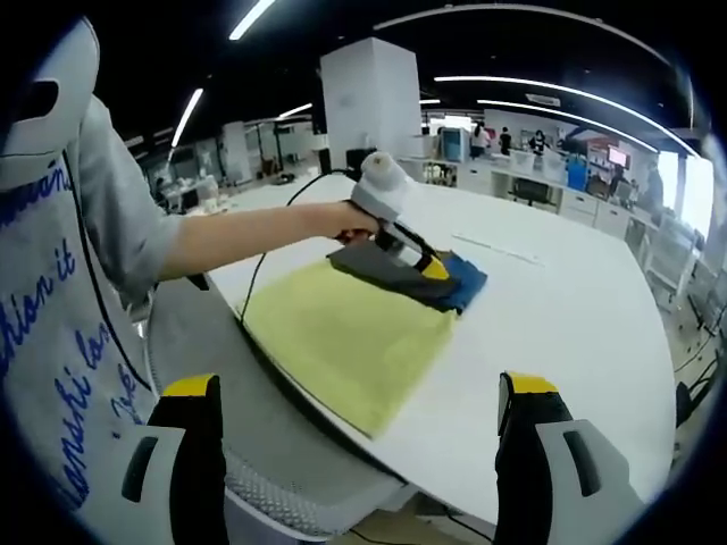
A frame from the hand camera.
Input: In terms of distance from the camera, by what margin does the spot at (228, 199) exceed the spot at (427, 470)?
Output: Roughly 1.3 m.
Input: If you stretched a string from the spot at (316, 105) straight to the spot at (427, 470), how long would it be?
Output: Just about 4.3 m.
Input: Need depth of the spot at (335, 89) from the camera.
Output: Somewhere near 2.7 m.
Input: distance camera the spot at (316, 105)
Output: That's 3.2 m.
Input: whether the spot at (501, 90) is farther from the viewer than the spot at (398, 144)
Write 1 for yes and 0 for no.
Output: 1
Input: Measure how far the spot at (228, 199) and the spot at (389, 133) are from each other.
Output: Straight line: 2.2 m.
